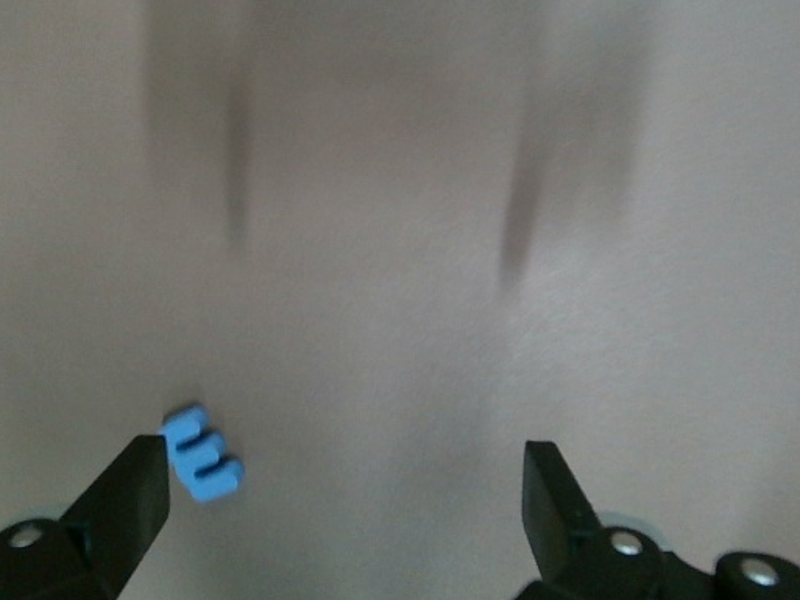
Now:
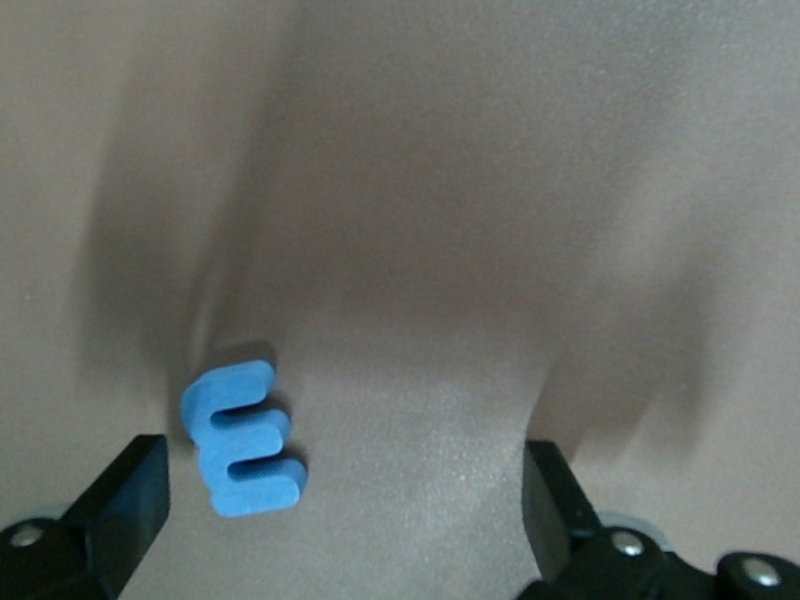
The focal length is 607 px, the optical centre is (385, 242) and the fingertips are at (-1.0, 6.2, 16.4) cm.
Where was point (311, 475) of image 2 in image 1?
[247, 468]
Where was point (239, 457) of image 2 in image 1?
[196, 468]
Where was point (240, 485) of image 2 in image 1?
[202, 483]
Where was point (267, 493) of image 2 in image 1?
[218, 484]
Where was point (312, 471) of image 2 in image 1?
[247, 465]
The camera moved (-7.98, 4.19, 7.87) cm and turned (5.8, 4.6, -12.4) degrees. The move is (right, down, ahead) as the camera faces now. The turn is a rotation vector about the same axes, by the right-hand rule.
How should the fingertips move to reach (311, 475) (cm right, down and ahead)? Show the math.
In image 1: (247, 468)
Lens distortion: small
Without the rotation = (247, 468) rotated by (-5.8, -4.6, 12.4) degrees = (132, 504)
Disparity in x = 132 − 311 = -179 px
Pixels from centre = 132 − 385 = -253 px
Depth = (focal length × move right − pixels from centre × move ahead) / disparity = (607 × (-7.98) − (-253) × 7.87) / (-179) = (-4843.86 − (-1991.11)) / (-179) = -2852.75 / (-179) = 15.9 cm
Right of the camera = (x − centre x) × depth / focal length = (311 − 385) × 15.9 / 607 = -1.9 cm
Down from the camera = (y − centre y) × depth / focal length = (475 − 242) × 15.9 / 607 = 6.1 cm
From the fingertips = (right, down, depth) − fingertips = (-1.9, 6.1, 15.9) − (-1.0, 6.2, 16.4) = (-0.9, -0.1, -0.5) cm
Would the fingertips close on that exact spot? yes
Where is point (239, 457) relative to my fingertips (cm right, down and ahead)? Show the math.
In image 1: (196, 468)
Lens distortion: small
Without the rotation = (196, 468) rotated by (-5.8, -4.6, 12.4) degrees = (77, 494)
Disparity in x = 77 − 239 = -162 px
Pixels from centre = 77 − 385 = -308 px
Depth = (focal length × move right − pixels from centre × move ahead) / disparity = (607 × (-7.98) − (-308) × 7.87) / (-162) = (-4843.86 − (-2423.96)) / (-162) = -2419.9 / (-162) = 14.9 cm
Right of the camera = (x − centre x) × depth / focal length = (239 − 385) × 14.9 / 607 = -3.6 cm
Down from the camera = (y − centre y) × depth / focal length = (457 − 242) × 14.9 / 607 = 5.3 cm
From the fingertips = (right, down, depth) − fingertips = (-3.6, 5.3, 14.9) − (-1.0, 6.2, 16.4) = (-2.6, -0.9, -1.5) cm
Would the fingertips close on that exact spot? maybe
